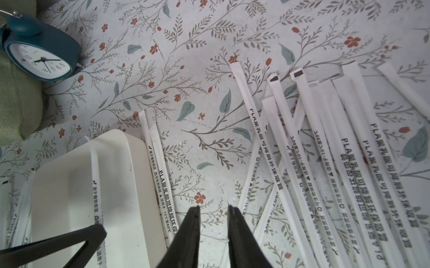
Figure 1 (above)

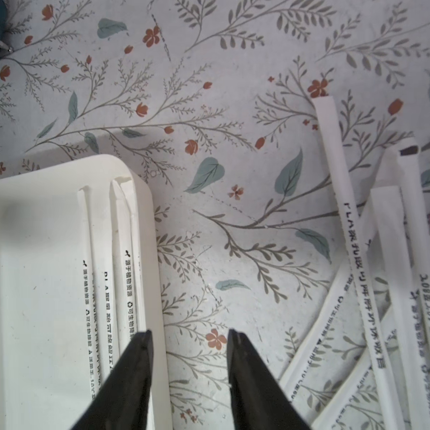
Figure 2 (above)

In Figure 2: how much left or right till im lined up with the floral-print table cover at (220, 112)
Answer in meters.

Right 0.023 m

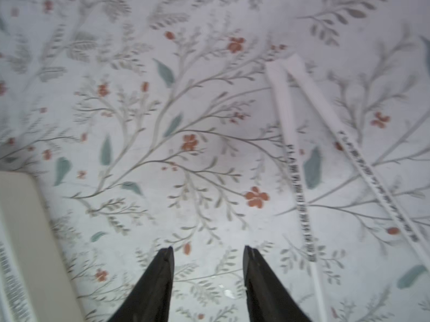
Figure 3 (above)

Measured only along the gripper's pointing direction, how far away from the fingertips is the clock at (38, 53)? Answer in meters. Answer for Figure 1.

0.223 m

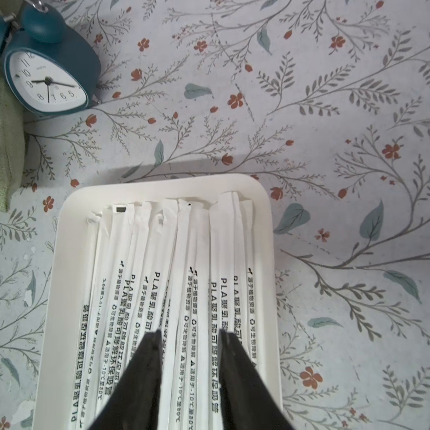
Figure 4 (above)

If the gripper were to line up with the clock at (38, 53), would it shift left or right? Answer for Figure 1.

Left

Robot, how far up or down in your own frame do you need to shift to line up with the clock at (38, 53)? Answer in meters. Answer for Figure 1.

Up 0.085 m

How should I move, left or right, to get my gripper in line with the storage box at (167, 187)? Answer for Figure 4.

Left

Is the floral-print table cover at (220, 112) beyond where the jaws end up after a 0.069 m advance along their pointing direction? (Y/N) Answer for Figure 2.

Y

